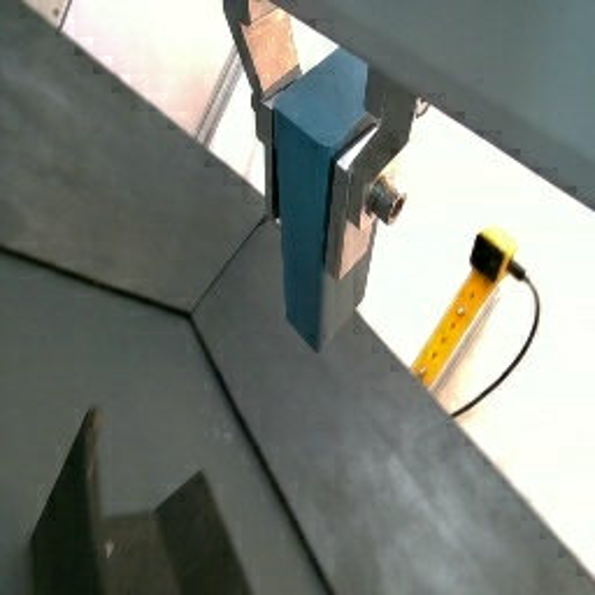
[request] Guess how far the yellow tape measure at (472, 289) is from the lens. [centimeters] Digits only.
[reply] 48.6
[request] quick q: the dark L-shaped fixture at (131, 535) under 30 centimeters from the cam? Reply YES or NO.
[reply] YES
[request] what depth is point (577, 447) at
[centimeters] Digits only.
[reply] 41.7
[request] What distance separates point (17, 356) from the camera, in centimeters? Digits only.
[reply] 29.0
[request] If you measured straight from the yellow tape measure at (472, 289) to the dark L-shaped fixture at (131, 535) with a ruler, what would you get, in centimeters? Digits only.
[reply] 44.7
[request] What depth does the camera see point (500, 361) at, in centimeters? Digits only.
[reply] 49.6
